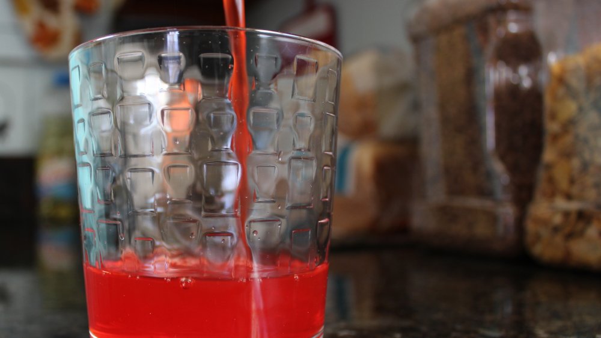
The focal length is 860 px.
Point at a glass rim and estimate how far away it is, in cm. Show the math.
Location: (200, 27)
Opposite edges: (75, 47), (339, 52)
Size in pixels = √((339 - 75)² + (52 - 47)²) = 264 px
True size ≈ 8.4 cm
Depth = focal length · true size / size in pixels = 860 · 8.4 / 264 = 27.4 cm
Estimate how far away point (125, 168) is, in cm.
27.6
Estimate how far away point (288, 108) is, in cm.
27.6
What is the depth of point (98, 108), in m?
0.281
